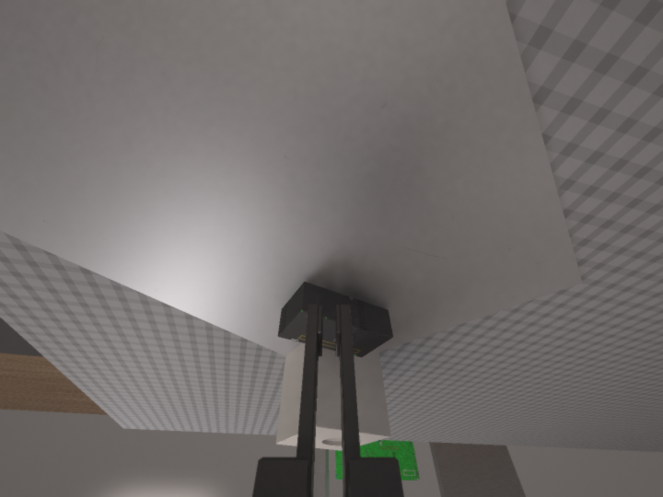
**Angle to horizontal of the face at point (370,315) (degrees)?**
90°

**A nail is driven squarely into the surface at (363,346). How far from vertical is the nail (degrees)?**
0°

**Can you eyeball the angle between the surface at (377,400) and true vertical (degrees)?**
0°

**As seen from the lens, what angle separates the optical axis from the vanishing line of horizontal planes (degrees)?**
45°

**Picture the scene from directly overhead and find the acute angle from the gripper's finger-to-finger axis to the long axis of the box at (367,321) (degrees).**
30°

